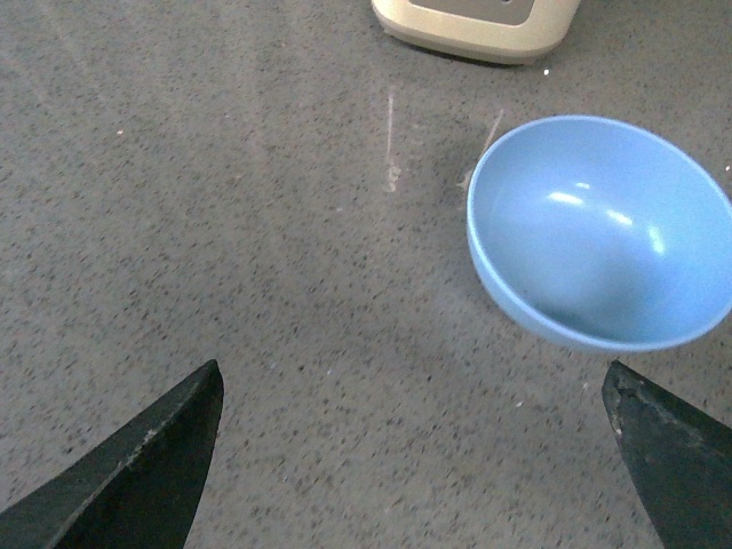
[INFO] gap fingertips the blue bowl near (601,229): 0.228 m.
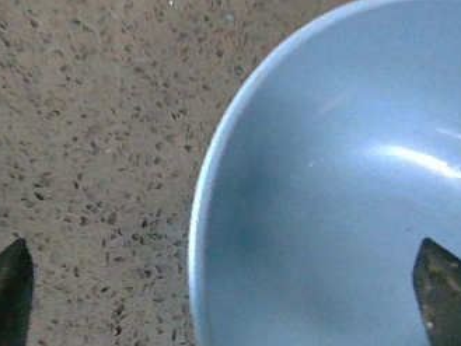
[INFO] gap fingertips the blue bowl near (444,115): 0.094 m.
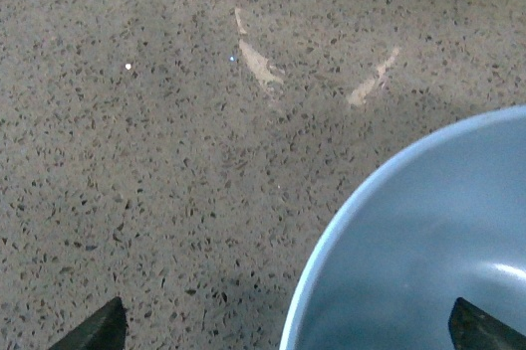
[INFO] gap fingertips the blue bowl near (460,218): 0.061 m.
